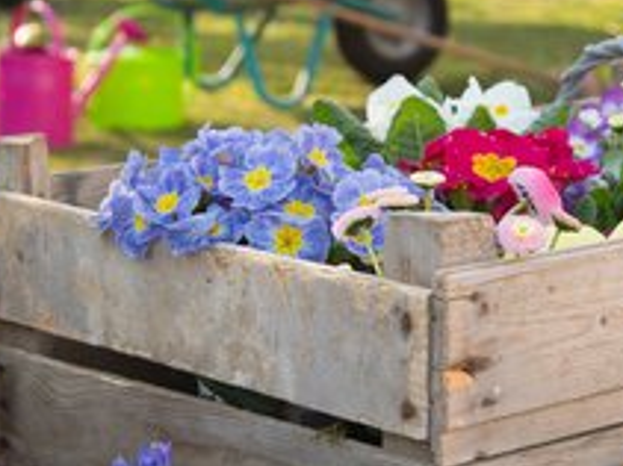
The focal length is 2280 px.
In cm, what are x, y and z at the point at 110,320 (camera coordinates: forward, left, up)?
(319, 28, -12)

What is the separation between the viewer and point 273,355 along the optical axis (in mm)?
2927

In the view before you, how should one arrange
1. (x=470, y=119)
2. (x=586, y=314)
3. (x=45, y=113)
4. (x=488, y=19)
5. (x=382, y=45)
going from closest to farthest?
(x=586, y=314), (x=470, y=119), (x=45, y=113), (x=382, y=45), (x=488, y=19)

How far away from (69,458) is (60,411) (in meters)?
0.07

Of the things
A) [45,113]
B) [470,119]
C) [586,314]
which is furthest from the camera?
[45,113]

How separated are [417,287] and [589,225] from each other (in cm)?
54

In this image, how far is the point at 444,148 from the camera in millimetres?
3129

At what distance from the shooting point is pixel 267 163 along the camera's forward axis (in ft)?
10.0

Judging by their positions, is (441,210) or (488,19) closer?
(441,210)

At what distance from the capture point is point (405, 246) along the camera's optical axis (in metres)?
2.76

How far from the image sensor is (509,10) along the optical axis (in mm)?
13637

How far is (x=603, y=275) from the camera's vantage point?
2.85 metres

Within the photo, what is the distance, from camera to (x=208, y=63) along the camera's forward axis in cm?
1111

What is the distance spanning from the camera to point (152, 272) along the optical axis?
10.2ft

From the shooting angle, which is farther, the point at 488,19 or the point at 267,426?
the point at 488,19

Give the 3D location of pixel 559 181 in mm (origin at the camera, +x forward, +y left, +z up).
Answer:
(3173, -347, 72)

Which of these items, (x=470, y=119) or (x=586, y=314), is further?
(x=470, y=119)

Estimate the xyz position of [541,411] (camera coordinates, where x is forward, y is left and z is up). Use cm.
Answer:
(283, -29, -22)

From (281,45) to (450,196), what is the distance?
28.5ft

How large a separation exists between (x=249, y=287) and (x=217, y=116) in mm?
5956

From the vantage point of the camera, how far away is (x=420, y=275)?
2749mm

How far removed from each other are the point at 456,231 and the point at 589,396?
323 mm

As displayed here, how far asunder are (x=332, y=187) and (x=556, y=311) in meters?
0.41
